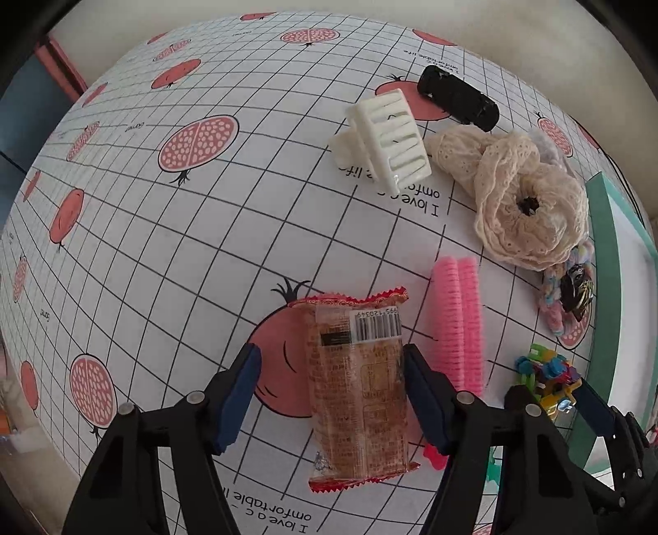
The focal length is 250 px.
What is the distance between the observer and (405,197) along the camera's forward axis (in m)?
0.140

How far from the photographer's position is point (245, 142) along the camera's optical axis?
0.150m

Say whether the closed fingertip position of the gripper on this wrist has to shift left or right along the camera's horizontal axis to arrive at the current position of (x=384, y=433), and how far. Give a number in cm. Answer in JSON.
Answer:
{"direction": "right", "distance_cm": 2.3}

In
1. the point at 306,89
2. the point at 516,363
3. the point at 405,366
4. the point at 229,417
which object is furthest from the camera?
the point at 306,89

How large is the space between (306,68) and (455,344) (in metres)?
0.252

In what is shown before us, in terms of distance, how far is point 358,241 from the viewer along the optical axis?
0.134 m

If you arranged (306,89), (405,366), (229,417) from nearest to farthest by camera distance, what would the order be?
(229,417), (405,366), (306,89)

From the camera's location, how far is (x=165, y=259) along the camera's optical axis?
0.431 ft

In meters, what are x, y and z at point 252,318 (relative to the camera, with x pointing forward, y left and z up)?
(0.124, 0.039, -0.018)

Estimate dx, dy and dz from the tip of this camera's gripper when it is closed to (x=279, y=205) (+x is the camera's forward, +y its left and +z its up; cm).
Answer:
(0.8, 2.8, 7.9)

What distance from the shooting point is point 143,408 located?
11.1cm

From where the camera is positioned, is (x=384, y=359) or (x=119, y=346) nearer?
(x=384, y=359)

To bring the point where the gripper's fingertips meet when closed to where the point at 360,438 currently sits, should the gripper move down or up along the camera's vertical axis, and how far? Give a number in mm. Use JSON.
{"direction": "down", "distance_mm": 30}

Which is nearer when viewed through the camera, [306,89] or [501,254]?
[501,254]

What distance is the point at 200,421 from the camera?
63 mm

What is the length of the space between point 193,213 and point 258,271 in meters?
0.061

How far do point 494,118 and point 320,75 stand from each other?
5.97 inches

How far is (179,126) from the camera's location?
0.518ft

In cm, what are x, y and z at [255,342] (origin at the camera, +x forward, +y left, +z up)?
(12.1, 3.7, -3.0)

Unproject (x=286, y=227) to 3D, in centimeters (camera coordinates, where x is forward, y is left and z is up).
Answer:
(13.5, 2.4, 3.0)

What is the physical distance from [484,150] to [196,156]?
19.6 centimetres

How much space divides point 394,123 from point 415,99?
0.111 m

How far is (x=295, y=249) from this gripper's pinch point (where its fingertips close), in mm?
55

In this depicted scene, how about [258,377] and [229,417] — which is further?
[258,377]

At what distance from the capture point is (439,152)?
131mm

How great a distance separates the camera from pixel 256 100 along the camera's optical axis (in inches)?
6.37

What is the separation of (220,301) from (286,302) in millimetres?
37
